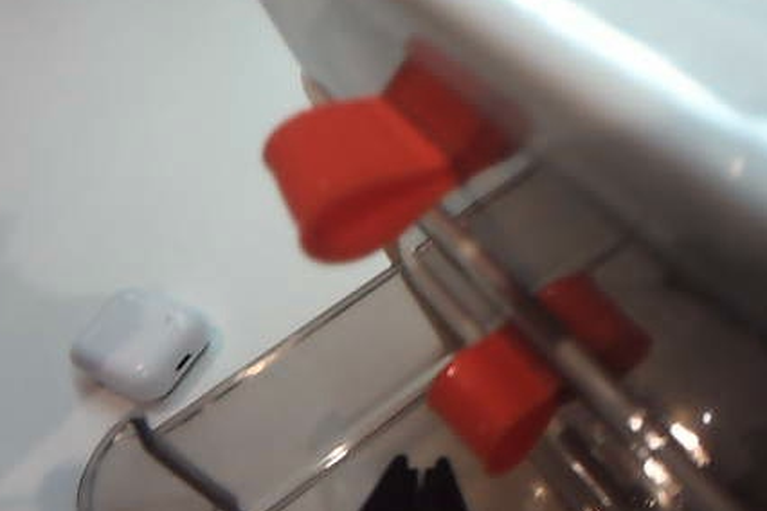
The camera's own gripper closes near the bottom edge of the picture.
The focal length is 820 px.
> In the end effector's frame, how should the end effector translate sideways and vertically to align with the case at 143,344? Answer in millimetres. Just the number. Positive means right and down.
(-147, 164)
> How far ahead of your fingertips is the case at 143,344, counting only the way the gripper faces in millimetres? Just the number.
196
